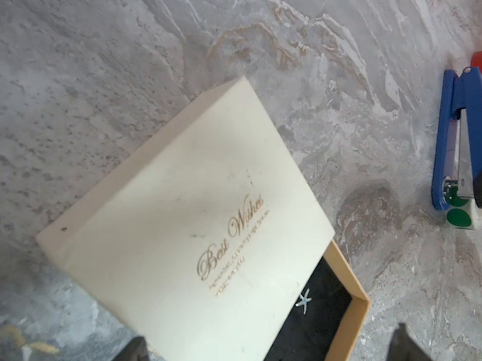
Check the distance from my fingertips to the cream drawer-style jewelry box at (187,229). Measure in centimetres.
Approximately 4.5cm.
